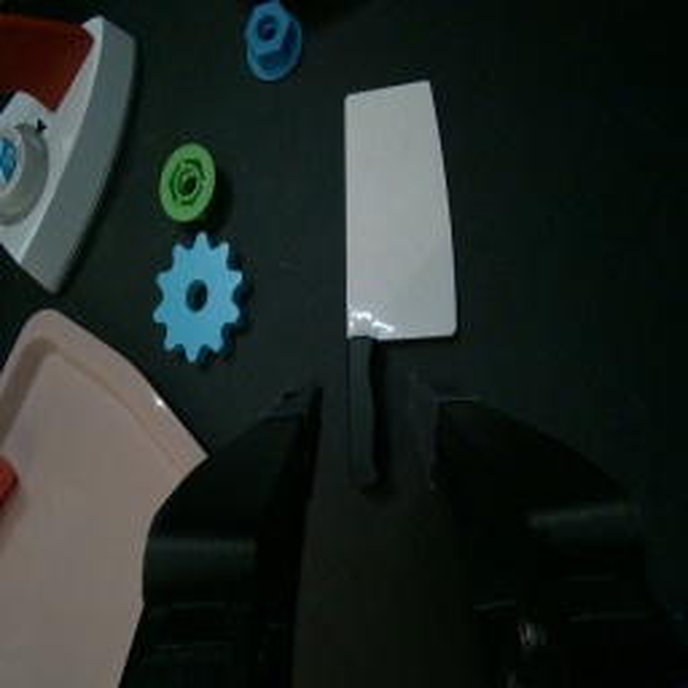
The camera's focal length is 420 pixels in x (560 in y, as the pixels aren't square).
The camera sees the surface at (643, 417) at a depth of 0.184 m.
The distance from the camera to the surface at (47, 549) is 0.241 m.
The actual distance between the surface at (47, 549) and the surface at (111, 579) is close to 0.047 m.
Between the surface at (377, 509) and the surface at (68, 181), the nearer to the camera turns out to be the surface at (377, 509).
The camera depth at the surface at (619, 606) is 0.060 m.
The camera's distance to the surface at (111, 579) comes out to 0.229 m.
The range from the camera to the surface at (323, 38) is 0.251 m.
